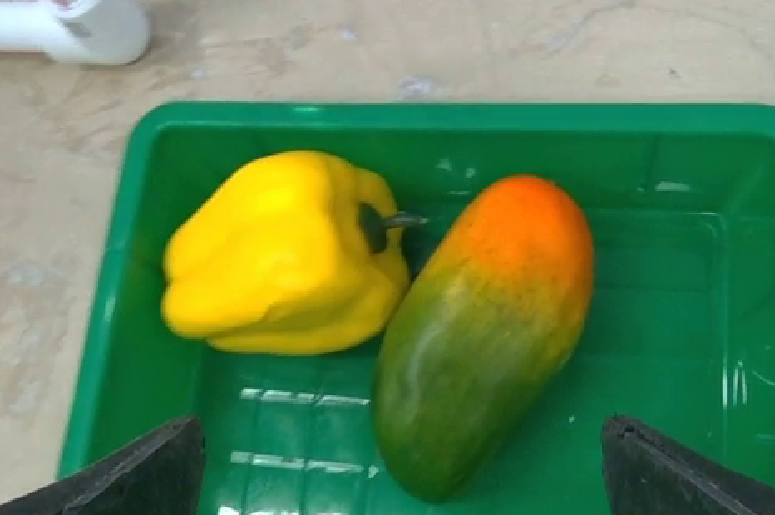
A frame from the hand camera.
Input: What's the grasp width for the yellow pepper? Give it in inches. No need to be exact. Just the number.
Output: 4
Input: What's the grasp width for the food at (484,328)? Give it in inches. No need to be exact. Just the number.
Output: 2
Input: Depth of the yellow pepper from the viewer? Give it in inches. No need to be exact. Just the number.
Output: 10
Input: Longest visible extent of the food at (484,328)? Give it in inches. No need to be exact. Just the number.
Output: 4
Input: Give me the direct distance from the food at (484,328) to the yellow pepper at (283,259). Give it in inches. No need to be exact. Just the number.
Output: 3
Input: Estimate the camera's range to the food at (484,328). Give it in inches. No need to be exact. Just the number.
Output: 9
